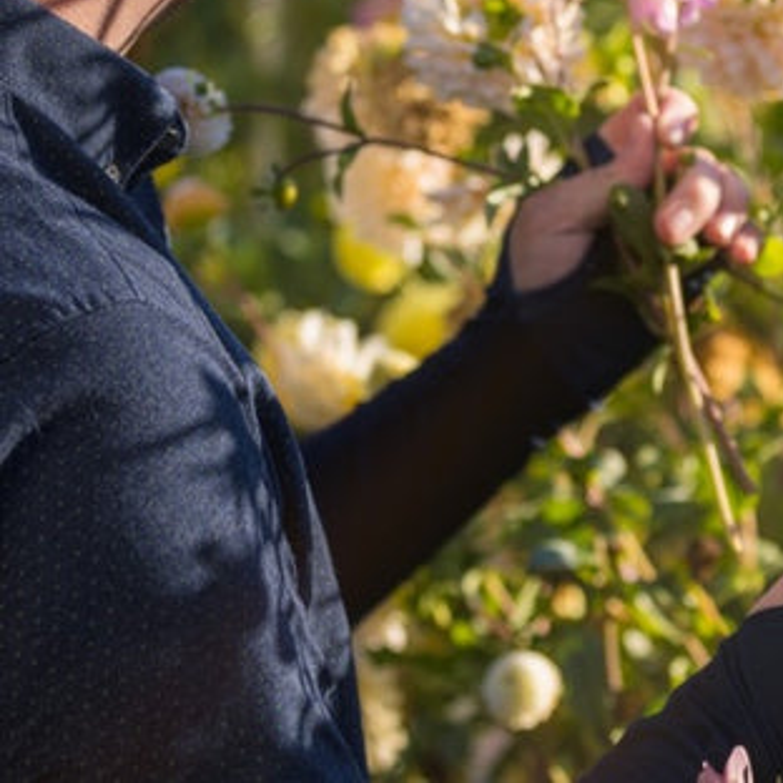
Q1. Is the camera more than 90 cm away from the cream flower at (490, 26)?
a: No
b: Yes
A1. b

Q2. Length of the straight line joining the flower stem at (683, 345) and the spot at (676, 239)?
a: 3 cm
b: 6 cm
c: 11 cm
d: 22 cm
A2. b

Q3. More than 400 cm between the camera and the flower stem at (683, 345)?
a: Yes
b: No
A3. b

